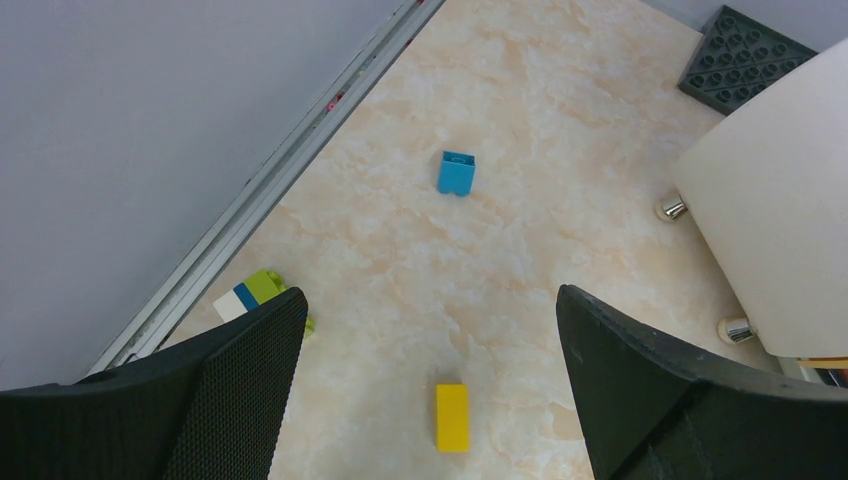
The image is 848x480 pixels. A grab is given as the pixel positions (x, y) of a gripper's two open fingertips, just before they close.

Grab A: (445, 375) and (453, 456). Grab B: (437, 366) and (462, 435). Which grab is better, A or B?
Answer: A

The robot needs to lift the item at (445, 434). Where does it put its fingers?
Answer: [[421, 415], [477, 414]]

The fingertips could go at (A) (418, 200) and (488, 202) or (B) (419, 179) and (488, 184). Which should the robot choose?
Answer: B

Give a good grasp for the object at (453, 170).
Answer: [[428, 171], [481, 180]]

